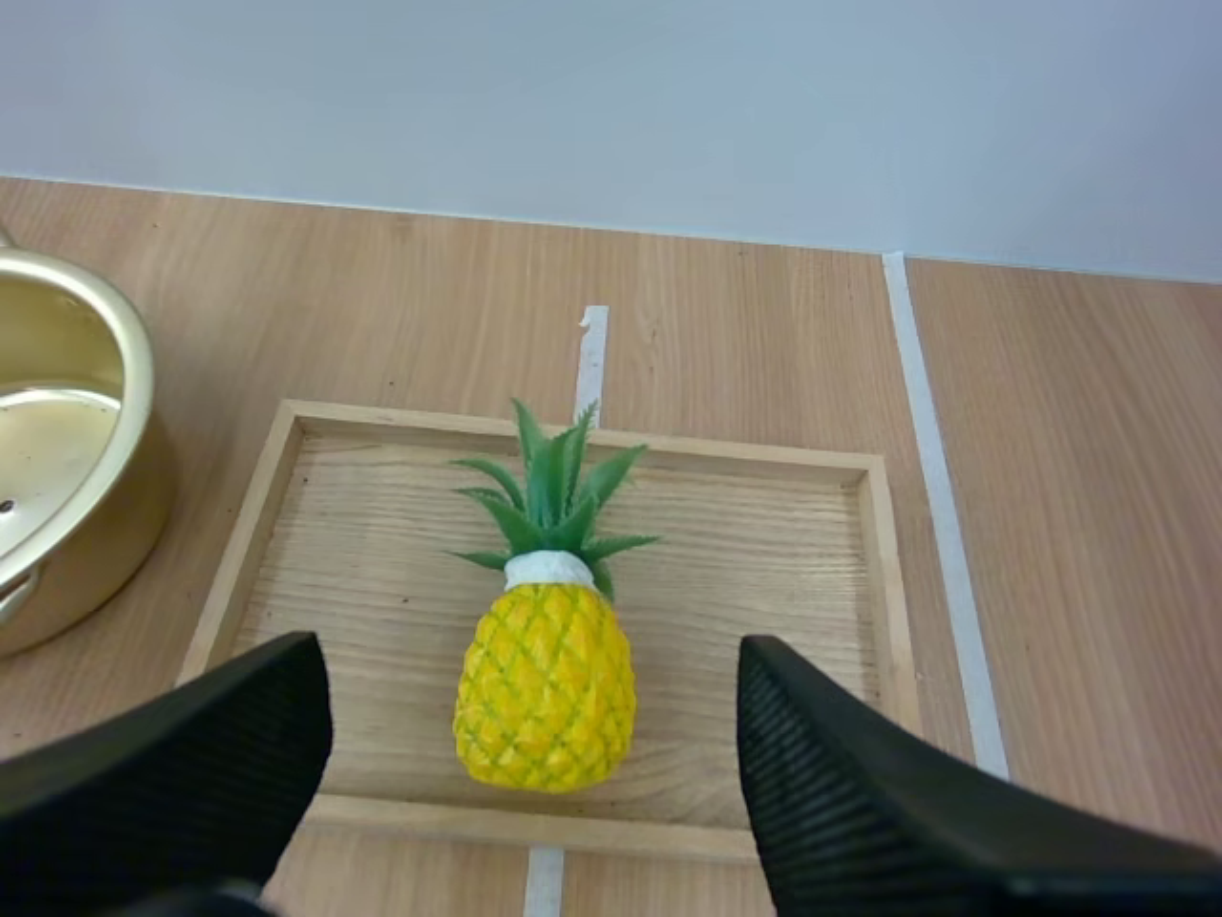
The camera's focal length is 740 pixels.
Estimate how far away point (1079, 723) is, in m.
0.287
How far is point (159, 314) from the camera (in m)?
0.363
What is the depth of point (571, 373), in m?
0.360
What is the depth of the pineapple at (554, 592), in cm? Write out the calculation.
Physical size ≈ 11.2 cm
Opposite edges: (552, 791), (557, 436)
Apparent size = √((557 - 552)² + (791 - 436)²) = 355 px
Distance = focal length × physical size / apparent size = 740 × 11.2 / 355 = 23.3 cm
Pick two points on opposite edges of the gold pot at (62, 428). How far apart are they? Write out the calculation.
Physical size ≈ 12.9 cm
Opposite edges: (86, 272), (86, 614)
Apparent size = 614 - 272 = 342 px
